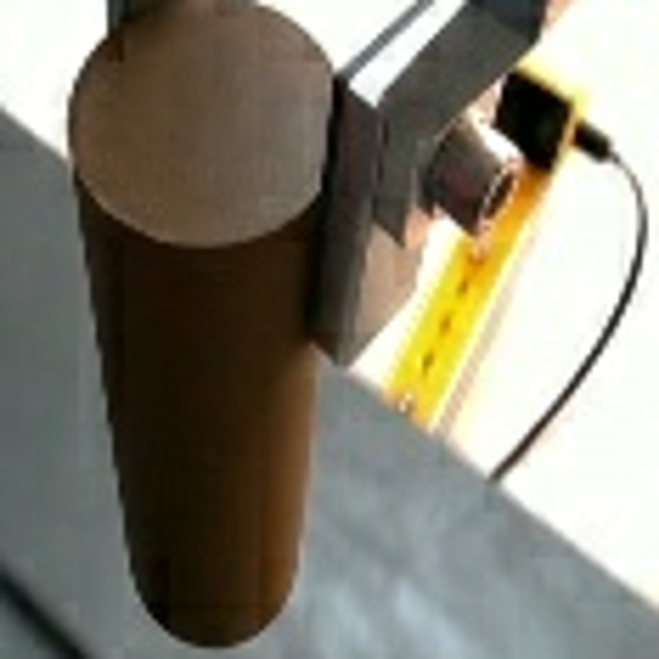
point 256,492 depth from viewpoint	15 cm
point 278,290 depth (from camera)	12 cm
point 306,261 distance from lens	12 cm
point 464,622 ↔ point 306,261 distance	30 cm
